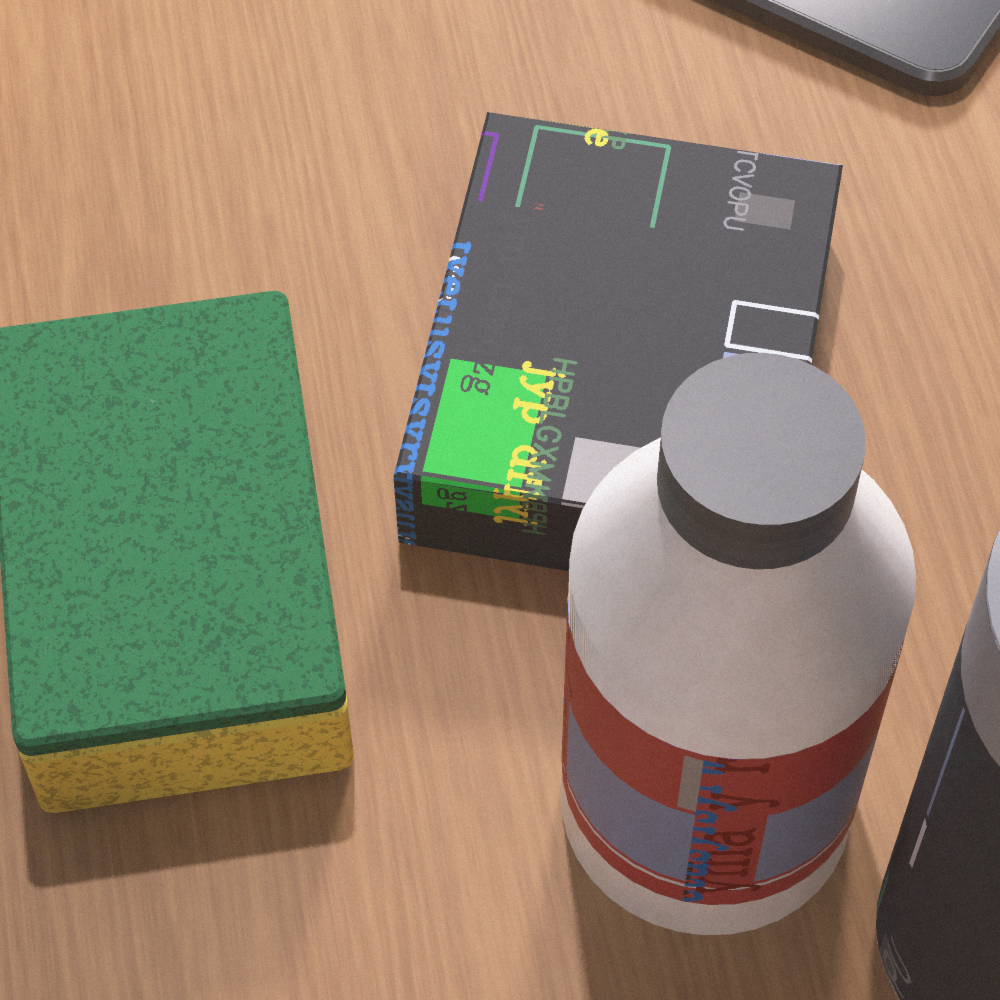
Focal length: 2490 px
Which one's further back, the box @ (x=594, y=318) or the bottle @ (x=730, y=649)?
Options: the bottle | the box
the box

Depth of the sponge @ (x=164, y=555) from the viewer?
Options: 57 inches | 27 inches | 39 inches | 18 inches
18 inches

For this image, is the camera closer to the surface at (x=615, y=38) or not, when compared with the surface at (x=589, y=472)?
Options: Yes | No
No

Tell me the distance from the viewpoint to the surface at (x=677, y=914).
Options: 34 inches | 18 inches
18 inches

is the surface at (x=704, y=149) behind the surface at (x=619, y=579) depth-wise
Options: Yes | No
Yes

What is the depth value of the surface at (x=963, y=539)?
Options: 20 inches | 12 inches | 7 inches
20 inches

